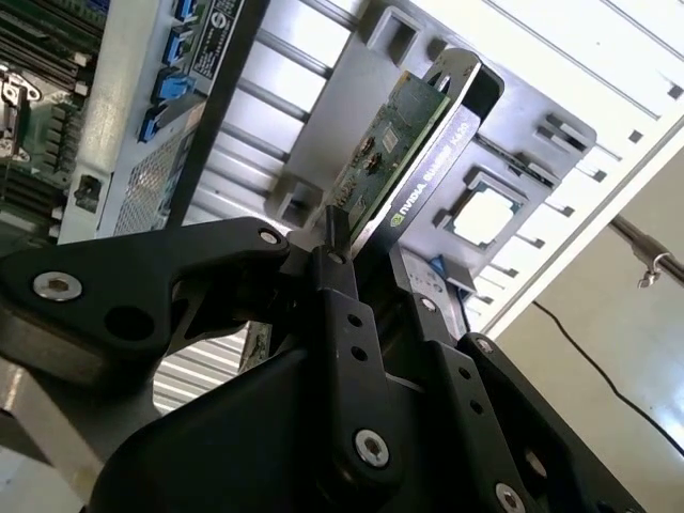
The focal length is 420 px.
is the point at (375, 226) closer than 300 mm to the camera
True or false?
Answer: True
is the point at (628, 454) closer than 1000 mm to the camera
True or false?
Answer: False
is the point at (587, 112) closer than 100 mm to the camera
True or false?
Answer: False
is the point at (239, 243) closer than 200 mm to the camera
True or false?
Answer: True
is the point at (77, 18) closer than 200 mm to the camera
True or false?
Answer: False
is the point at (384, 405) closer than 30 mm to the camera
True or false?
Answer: False
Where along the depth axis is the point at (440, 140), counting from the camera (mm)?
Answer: ~124 mm
